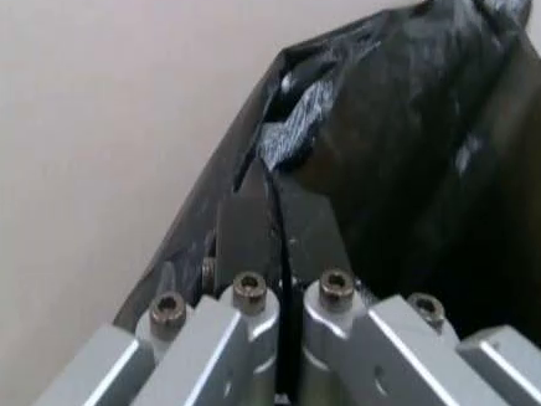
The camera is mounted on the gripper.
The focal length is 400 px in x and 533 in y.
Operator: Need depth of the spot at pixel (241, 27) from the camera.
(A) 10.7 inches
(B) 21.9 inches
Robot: A
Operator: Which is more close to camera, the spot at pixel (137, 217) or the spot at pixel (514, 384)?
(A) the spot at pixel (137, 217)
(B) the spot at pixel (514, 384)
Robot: B
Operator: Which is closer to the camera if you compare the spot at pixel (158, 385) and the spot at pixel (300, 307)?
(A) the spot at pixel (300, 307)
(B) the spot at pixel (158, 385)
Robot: B
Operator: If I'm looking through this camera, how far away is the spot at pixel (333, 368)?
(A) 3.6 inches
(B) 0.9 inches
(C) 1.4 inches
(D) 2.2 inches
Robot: A
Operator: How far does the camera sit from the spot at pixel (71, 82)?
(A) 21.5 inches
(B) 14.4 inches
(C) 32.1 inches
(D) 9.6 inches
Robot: D
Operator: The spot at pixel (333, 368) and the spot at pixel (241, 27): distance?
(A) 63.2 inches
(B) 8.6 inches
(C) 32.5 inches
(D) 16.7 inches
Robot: B
